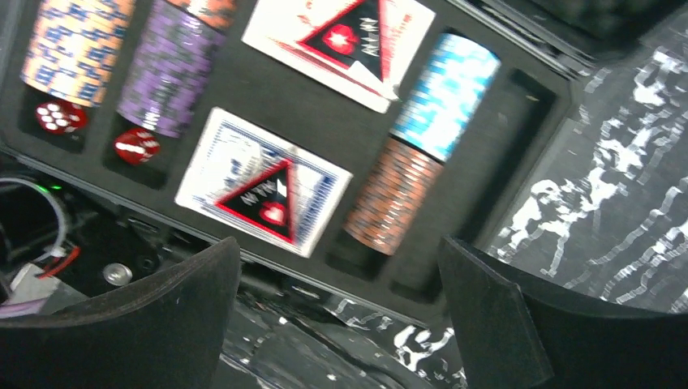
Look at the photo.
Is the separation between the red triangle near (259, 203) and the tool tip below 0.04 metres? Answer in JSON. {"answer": false}
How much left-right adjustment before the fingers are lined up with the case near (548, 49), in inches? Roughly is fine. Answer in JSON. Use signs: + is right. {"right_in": 5}
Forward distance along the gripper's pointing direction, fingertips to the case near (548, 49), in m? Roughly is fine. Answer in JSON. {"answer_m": 0.13}
